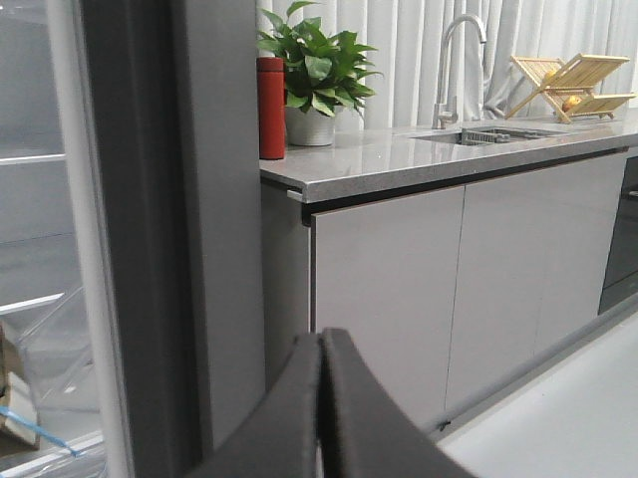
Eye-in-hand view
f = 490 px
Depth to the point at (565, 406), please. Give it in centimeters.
The point at (565, 406) sits about 173.3 centimeters away.

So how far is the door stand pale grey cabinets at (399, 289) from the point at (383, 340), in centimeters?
Around 12.5 centimeters.

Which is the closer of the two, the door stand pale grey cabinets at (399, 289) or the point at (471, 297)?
The nearer one is the door stand pale grey cabinets at (399, 289).

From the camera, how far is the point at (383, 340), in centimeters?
Looks like 114.4 centimeters.

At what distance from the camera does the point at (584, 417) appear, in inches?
Roughly 66.2 inches from the viewpoint.

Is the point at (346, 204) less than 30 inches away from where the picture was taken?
No.

